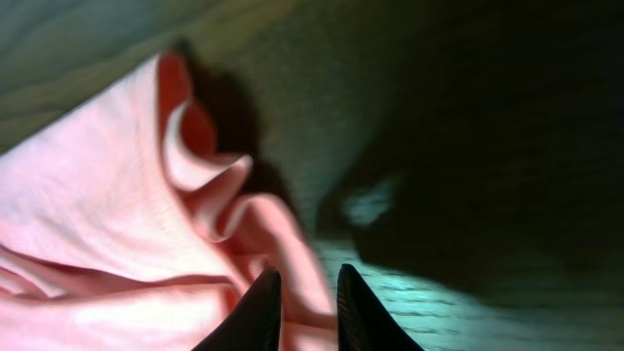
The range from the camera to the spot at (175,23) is 0.119m.
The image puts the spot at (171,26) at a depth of 0.120m.
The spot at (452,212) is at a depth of 0.089m.
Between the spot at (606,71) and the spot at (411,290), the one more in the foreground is the spot at (606,71).
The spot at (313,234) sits 0.114m from the camera.
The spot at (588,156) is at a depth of 0.072m.
